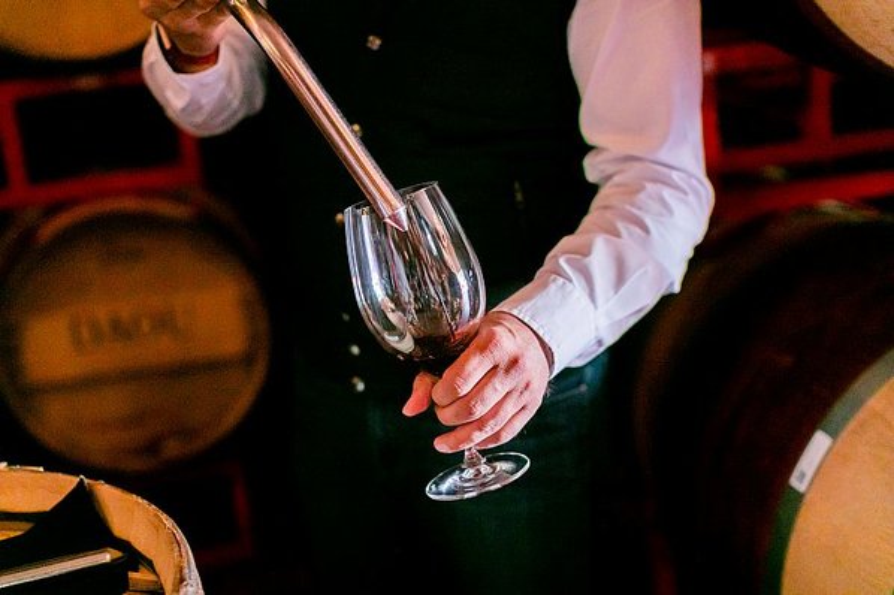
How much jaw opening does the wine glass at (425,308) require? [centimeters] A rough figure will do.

8 centimeters

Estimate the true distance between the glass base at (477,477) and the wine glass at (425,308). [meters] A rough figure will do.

0.14 meters

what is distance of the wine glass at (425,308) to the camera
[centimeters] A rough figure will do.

111 centimeters

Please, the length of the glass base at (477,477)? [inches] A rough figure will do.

3 inches

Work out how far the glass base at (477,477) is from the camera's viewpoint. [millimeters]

1173 millimeters

